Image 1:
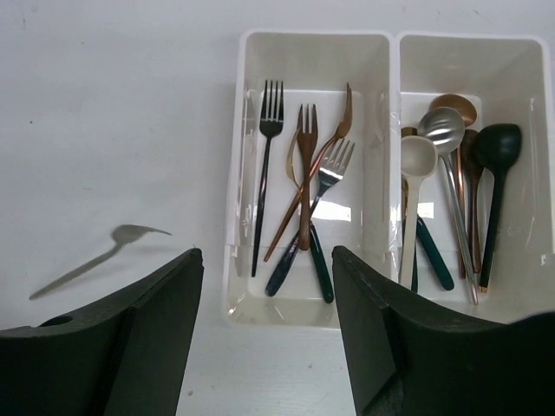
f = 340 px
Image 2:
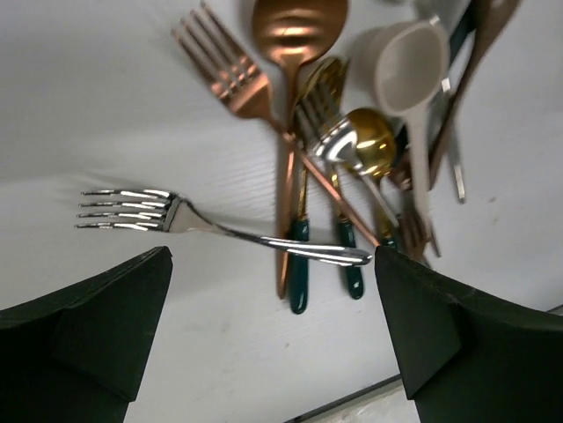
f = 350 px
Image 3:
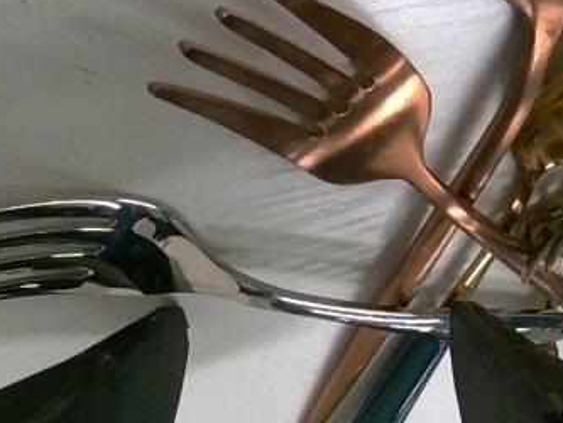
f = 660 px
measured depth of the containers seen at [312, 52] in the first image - 0.333 metres
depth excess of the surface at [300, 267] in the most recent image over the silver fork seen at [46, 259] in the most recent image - 0.028 metres
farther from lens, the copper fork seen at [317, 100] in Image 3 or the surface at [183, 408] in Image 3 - the surface at [183, 408] in Image 3
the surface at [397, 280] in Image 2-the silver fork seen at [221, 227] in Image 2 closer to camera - the surface at [397, 280] in Image 2
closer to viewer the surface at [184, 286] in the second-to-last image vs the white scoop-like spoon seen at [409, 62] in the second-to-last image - the white scoop-like spoon seen at [409, 62] in the second-to-last image
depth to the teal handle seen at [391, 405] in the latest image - 0.194 metres
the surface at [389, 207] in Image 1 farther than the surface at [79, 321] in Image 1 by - 0.213 metres
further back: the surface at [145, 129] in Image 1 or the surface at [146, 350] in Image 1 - the surface at [145, 129] in Image 1
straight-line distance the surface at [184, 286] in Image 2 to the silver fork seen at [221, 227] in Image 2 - 0.051 metres
